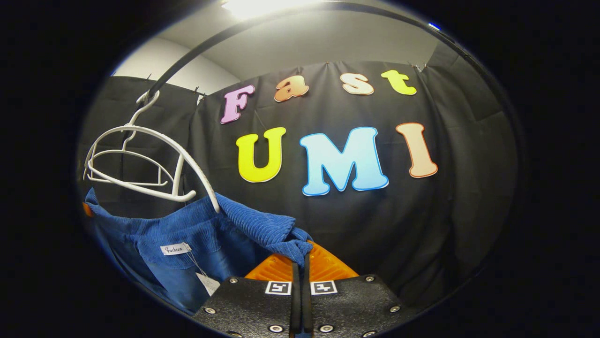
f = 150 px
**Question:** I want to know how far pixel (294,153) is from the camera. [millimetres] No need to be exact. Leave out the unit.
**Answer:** 676

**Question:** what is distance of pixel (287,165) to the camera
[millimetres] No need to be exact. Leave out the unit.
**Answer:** 674

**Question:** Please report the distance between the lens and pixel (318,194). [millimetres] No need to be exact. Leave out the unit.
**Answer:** 606

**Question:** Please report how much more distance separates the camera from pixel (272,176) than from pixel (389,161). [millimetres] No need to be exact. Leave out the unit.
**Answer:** 128

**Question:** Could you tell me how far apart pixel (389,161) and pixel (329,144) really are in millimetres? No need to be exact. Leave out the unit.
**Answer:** 278

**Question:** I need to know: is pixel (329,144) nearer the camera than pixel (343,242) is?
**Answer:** no

